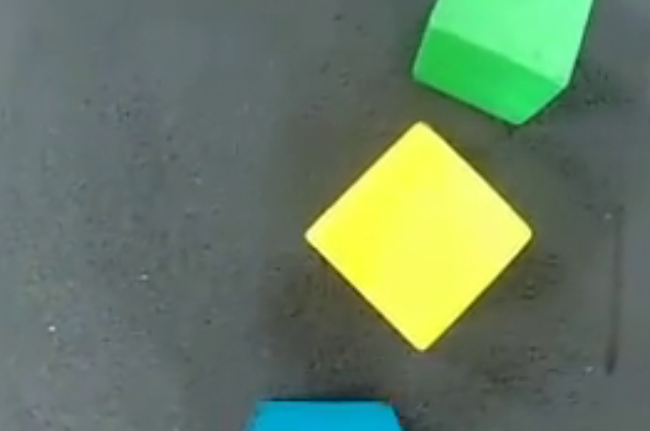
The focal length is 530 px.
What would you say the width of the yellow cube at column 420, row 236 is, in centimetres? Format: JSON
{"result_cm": 2.9}

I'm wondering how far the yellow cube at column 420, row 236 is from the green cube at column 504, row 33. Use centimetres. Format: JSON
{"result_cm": 4.3}

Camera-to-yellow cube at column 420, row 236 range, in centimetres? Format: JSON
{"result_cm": 9.0}

